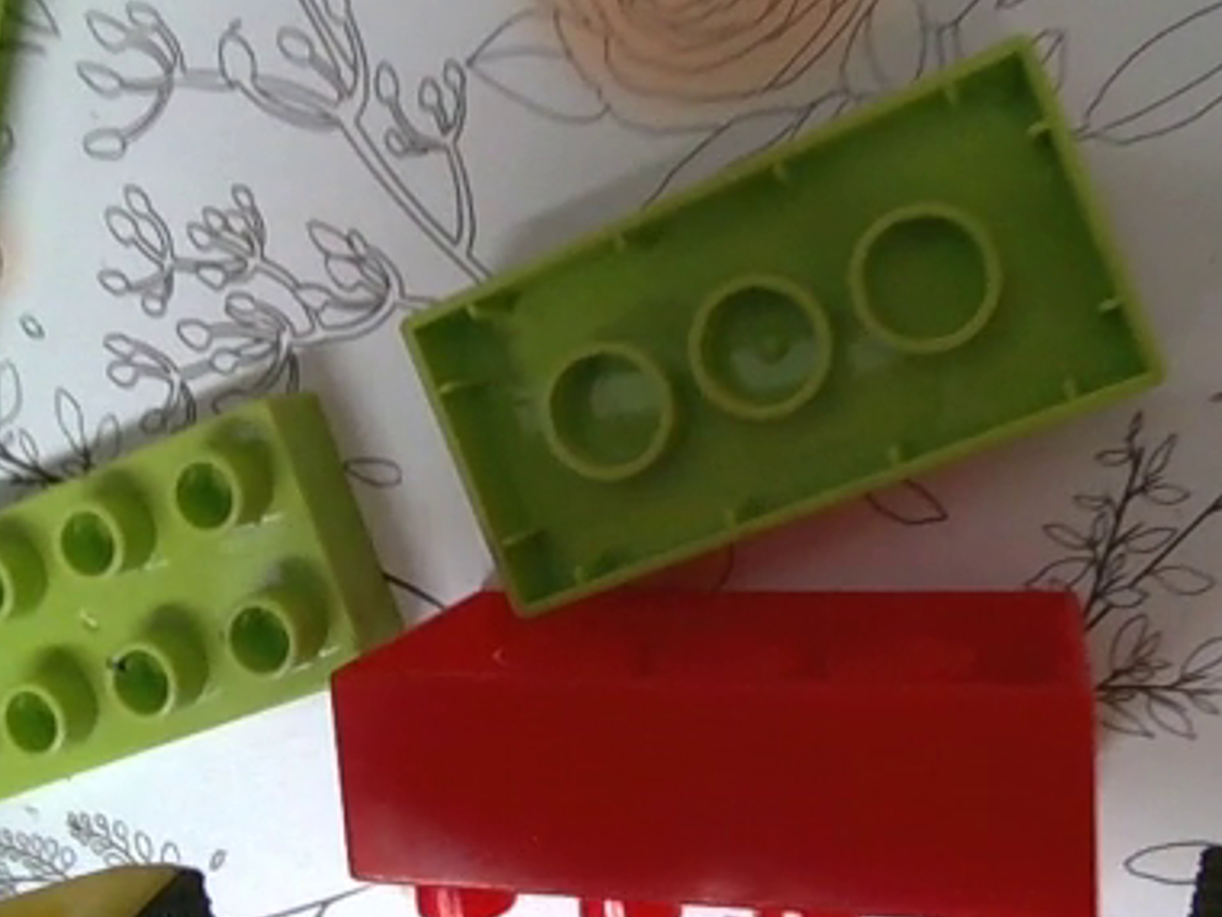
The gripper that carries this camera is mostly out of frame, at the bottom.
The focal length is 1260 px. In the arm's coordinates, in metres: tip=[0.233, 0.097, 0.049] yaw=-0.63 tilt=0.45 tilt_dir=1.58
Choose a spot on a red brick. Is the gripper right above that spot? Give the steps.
Red brick: at (731, 760)
Spot straight below the gripper: (730, 871)
Error right in the image ≈ 0.001 m
Error up in the image ≈ 0.009 m
Image right, in the arm's axes = (cos(yaw), sin(yaw)) = (cos(-0.63), sin(-0.63)) = (0.808, -0.589)
Image up, in the arm's axes = (-sin(yaw), cos(yaw)) = (0.589, 0.808)
Move = error right × image right + error up × image up = 0.001 × (0.808, -0.589) + 0.009 × (0.589, 0.808) = (0.006, 0.007) m
Target = tip + move = (0.233, 0.097) + (0.006, 0.007) = (0.239, 0.104) m
Length of the move = √(0.006² + 0.007²) = 0.009 m
Lined up (within 0.02 m)? 0.009 < 0.02, so yes
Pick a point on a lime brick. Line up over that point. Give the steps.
Lime brick: at (776, 323)
Spot straight below the gripper: (730, 871)
Error right in the image ≈ 0.000 m
Error up in the image ≈ 0.044 m
Image right, in the arm's axes = (cos(yaw), sin(yaw)) = (cos(-0.63), sin(-0.63)) = (0.808, -0.589)
Image up, in the arm's axes = (-sin(yaw), cos(yaw)) = (0.589, 0.808)
Move = error right × image right + error up × image up = 0.000 × (0.808, -0.589) + 0.044 × (0.589, 0.808) = (0.026, 0.036) m
Target = tip + move = (0.233, 0.097) + (0.026, 0.036) = (0.259, 0.133) m
Length of the move = √(0.026² + 0.036²) = 0.044 m
Lined up to begin with (within 0.02 m)? 0.044 ≥ 0.02, so no
